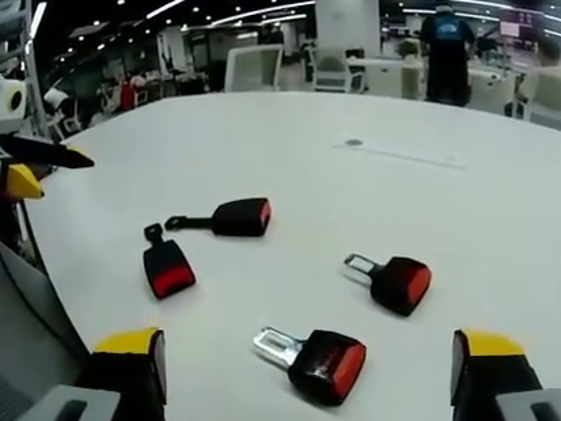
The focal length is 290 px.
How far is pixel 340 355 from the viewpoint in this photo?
7.44 inches

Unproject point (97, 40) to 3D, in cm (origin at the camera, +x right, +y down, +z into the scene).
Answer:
(-428.2, -384.5, 470.3)

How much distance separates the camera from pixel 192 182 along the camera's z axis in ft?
1.798

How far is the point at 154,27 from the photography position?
16.959ft

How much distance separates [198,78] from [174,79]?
0.488 meters

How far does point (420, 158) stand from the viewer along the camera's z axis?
0.530m

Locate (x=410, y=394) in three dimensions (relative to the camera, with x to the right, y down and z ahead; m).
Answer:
(0.098, 0.143, 0.172)

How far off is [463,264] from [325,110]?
0.772 m

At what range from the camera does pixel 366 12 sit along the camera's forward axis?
4144 millimetres

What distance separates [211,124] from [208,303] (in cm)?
79.5

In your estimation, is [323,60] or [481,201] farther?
[323,60]

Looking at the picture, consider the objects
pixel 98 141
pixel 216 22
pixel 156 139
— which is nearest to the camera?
pixel 156 139

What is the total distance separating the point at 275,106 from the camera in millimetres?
1077

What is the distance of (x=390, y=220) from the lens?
0.367 metres

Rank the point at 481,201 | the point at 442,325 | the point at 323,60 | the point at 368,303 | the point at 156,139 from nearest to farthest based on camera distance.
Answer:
the point at 442,325, the point at 368,303, the point at 481,201, the point at 156,139, the point at 323,60

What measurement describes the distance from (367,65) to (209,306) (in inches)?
120.82

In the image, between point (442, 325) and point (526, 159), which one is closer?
point (442, 325)

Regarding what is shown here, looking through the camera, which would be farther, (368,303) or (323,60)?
(323,60)

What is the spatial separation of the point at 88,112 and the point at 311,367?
6.196 metres

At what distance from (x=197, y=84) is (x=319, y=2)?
112.29 inches

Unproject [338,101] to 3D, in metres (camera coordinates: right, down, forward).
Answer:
(0.225, -0.430, 1.053)

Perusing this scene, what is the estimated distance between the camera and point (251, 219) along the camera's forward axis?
36.1 centimetres

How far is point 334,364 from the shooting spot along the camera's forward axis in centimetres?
18.3
